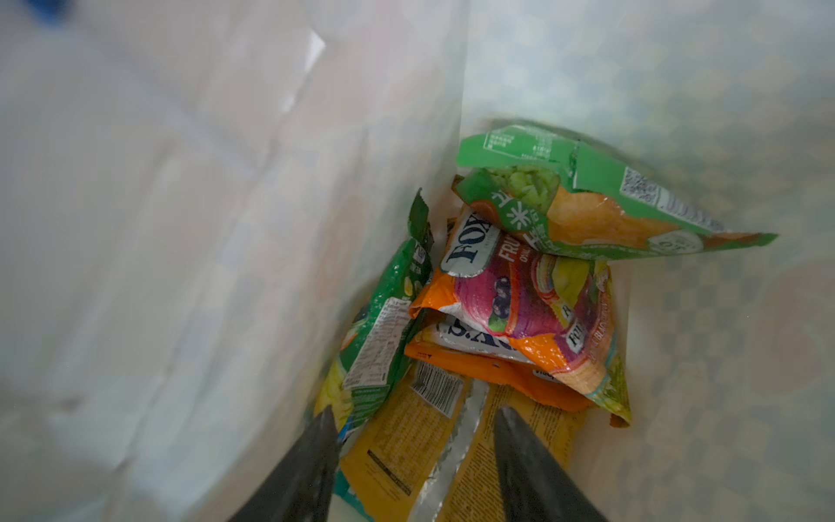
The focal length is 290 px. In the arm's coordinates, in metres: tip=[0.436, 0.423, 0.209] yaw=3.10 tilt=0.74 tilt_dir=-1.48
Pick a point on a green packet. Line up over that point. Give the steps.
Green packet: at (552, 189)
Where the gripper would land: (439, 377)
Offset right in the picture ≈ 0.061 m
Offset up in the picture ≈ 0.093 m
Picture right, in the arm's axes = (cos(yaw), sin(yaw)) = (cos(3.10), sin(3.10)) = (-0.999, 0.042)
Picture up, in the arm's axes = (-sin(yaw), cos(yaw)) = (-0.042, -0.999)
Move = offset right × picture right + offset up × picture up = 0.061 × (-0.999, 0.042) + 0.093 × (-0.042, -0.999) = (-0.065, -0.090) m
Goal = tip + move = (0.436, 0.423) + (-0.065, -0.090) = (0.371, 0.333) m
Length of the move = √((-0.065)² + (-0.090)²) = 0.111 m
Lined up before the move (within 0.02 m)? 0.111 ≥ 0.02, so no
